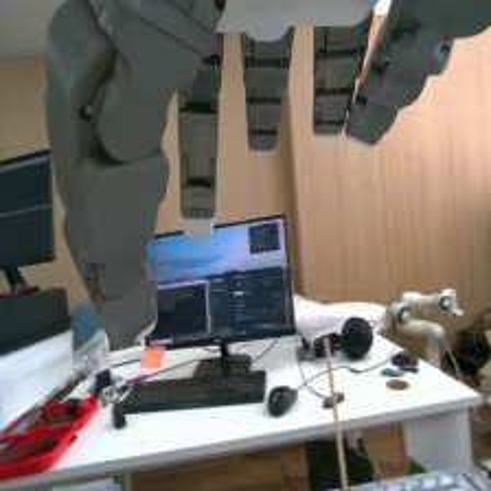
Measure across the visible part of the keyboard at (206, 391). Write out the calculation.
Physical size ~ 43.5 cm
Opposite edges: (123, 400), (264, 386)
Size in pixels = sqrt((264 - 123)**2 + (400 - 386)**2) = 142 px
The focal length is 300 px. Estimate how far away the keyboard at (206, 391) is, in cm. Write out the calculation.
Distance = focal length * physical size / size in pixels = 300 * 43.5 / 142 = 91.9 cm
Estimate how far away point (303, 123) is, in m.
2.626
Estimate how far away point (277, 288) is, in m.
1.058
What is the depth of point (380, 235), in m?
2.661
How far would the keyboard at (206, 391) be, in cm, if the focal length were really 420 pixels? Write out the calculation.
Distance = focal length * physical size / size in pixels = 420 * 43.5 / 142 = 128.7 cm
